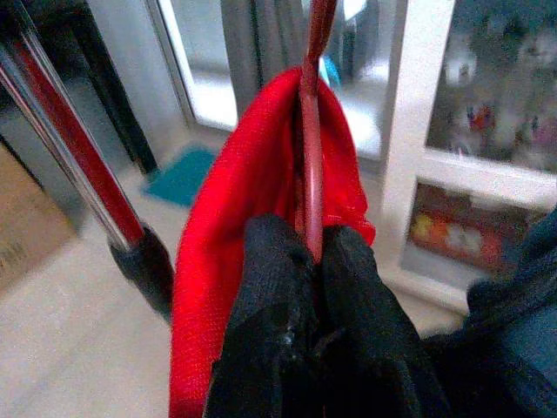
range to the spot at [466, 35]: 50.2 cm.
the spot at [119, 101] observed depth: 117.9 cm.
the spot at [351, 275] range from camera: 7.2 cm.
camera range gap the spot at [441, 249] over the spot at [398, 119]: 23.8 cm.
